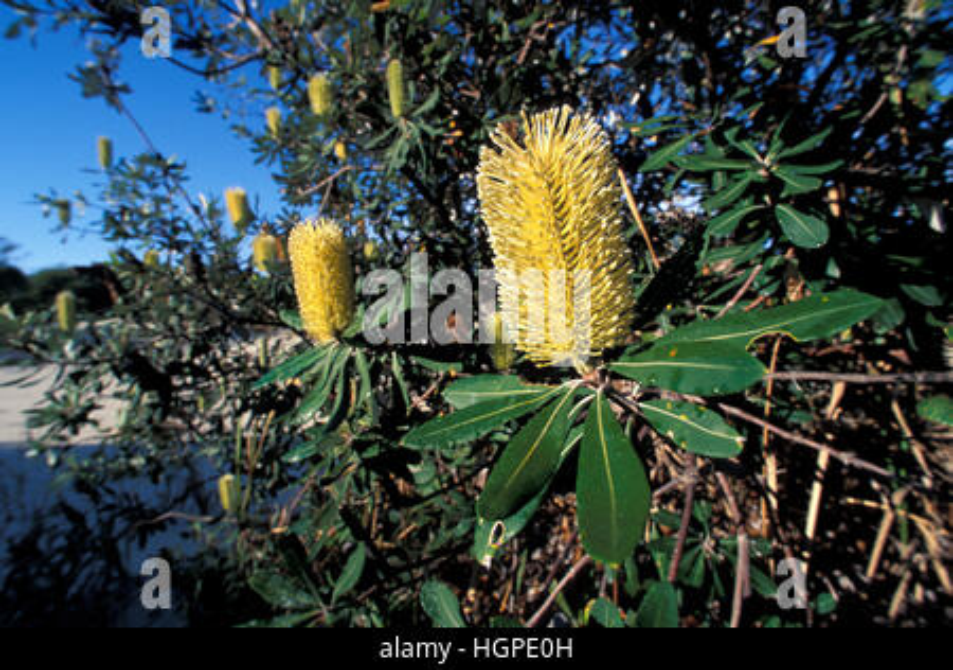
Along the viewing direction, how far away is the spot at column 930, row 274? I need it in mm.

Around 366 millimetres

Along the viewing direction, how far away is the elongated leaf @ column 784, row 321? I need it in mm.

Around 213 millimetres

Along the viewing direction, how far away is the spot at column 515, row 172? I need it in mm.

Around 221 millimetres

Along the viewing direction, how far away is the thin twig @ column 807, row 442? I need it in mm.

Around 305 millimetres

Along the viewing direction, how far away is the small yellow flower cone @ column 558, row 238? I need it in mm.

Around 225 millimetres

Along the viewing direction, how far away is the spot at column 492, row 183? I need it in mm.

Around 233 millimetres

